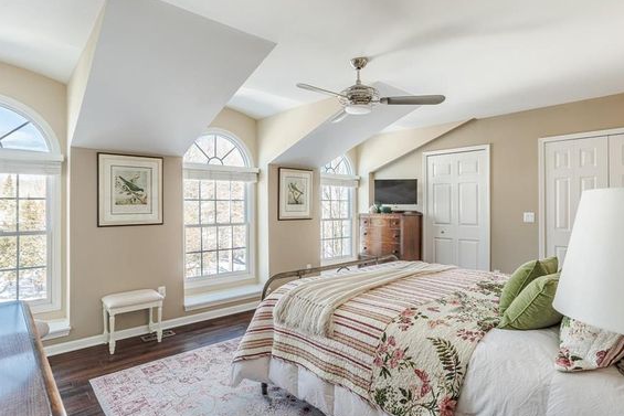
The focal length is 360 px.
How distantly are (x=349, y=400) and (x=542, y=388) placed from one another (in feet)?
3.14

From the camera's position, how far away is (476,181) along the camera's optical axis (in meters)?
5.00

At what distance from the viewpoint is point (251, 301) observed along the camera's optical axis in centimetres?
471

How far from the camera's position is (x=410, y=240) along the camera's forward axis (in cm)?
542

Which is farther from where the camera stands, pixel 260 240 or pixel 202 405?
pixel 260 240

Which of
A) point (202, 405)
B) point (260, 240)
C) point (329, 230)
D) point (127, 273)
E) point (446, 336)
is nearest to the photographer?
point (446, 336)

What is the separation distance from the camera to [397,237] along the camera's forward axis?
17.8 feet

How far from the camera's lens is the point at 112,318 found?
3348mm

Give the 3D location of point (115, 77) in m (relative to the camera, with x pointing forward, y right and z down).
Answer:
(2.74, -1.50, -0.99)

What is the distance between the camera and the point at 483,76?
3381 millimetres

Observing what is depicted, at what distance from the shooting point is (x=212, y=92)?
3191 mm

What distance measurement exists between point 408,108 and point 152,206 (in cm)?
316

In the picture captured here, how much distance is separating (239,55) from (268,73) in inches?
23.2

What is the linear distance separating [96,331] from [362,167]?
15.0ft

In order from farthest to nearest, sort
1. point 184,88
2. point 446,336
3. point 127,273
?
point 127,273 → point 184,88 → point 446,336

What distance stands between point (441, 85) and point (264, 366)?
313 centimetres

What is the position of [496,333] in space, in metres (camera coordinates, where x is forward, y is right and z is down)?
(1.66, 0.87, 0.59)

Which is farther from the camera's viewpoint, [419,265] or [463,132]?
[463,132]

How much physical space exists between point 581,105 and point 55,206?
5.86 meters

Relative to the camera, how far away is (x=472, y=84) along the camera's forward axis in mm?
3592

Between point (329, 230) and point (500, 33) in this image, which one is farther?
point (329, 230)

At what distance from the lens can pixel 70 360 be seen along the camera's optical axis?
3233 millimetres

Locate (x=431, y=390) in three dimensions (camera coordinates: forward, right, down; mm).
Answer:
(1597, 536, 816)
